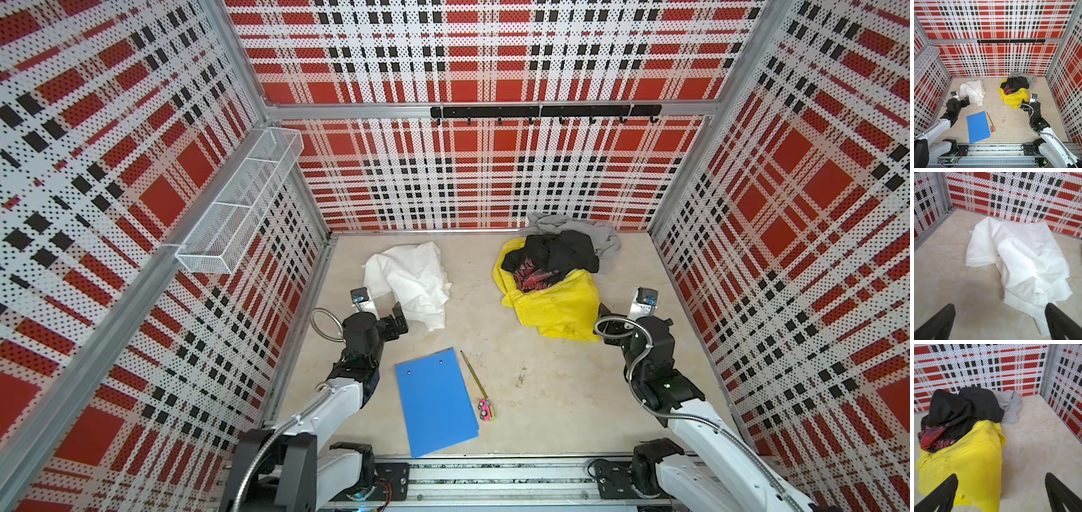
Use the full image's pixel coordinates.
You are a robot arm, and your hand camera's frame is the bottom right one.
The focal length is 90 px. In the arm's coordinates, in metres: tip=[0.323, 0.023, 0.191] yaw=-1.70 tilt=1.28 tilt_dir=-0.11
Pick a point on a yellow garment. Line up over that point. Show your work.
Yellow garment: pixel (968, 460)
Where the gripper would land: (1007, 509)
Offset right in the picture ≈ -0.080 m
Offset up in the picture ≈ 0.069 m
Picture right, in the arm's axes = (cos(yaw), sin(yaw)) = (cos(-1.70), sin(-1.70)) = (-0.129, -0.992)
Picture up, in the arm's axes = (-sin(yaw), cos(yaw)) = (0.992, -0.129)
Move = offset right × picture right + offset up × picture up = -0.080 × (-0.129, -0.992) + 0.069 × (0.992, -0.129) = (0.079, 0.070) m
New position = tip + move = (0.323, 0.023) + (0.079, 0.070) = (0.402, 0.093) m
Length of the move = √(0.079² + 0.070²) = 0.106 m
Lined up before the move (within 0.02 m)? 0.106 ≥ 0.02, so no
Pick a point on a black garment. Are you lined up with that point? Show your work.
Black garment: pixel (961, 406)
Where the gripper would land: (1007, 509)
Offset right in the picture ≈ -0.094 m
Offset up in the picture ≈ 0.155 m
Picture right, in the arm's axes = (cos(yaw), sin(yaw)) = (cos(-1.70), sin(-1.70)) = (-0.129, -0.992)
Picture up, in the arm's axes = (-sin(yaw), cos(yaw)) = (0.992, -0.129)
Move = offset right × picture right + offset up × picture up = -0.094 × (-0.129, -0.992) + 0.155 × (0.992, -0.129) = (0.166, 0.073) m
New position = tip + move = (0.323, 0.023) + (0.166, 0.073) = (0.489, 0.096) m
Length of the move = √(0.166² + 0.073²) = 0.181 m
Lined up (within 0.02 m)? 0.181 ≥ 0.02, so no
